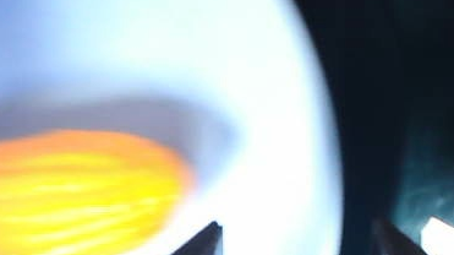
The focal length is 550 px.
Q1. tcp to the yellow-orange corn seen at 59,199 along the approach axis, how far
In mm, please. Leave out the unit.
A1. 42

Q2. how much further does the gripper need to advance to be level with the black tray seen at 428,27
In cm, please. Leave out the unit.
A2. 3.9

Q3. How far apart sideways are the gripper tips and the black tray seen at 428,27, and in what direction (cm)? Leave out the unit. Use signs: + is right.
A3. +3.4

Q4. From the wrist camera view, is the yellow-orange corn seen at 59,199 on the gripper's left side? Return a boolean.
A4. True

